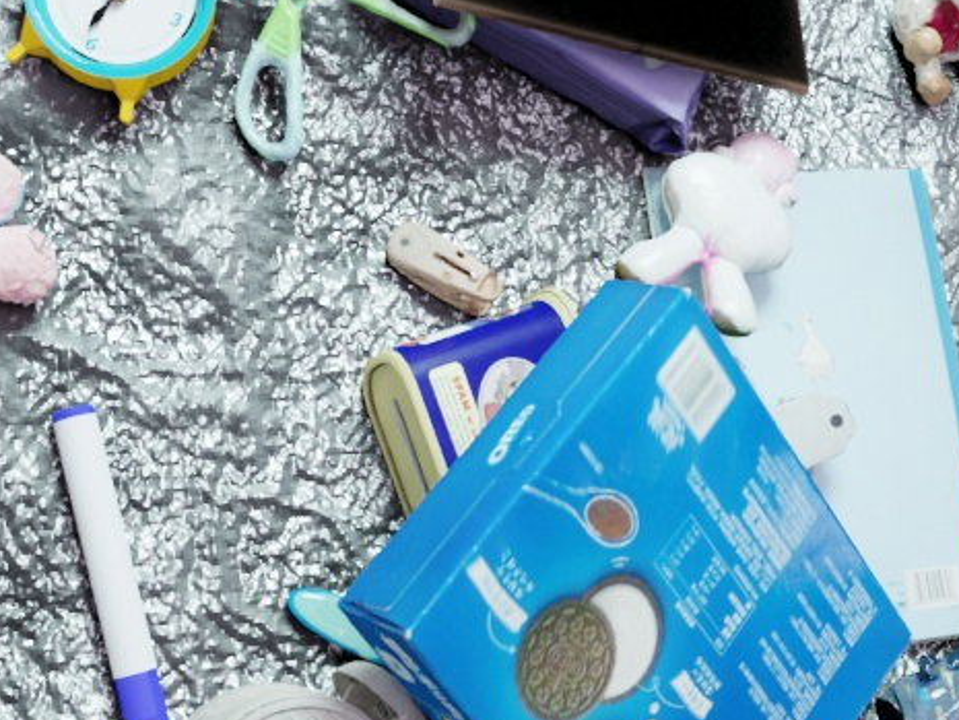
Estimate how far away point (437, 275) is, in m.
0.885
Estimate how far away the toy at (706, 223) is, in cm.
94.9
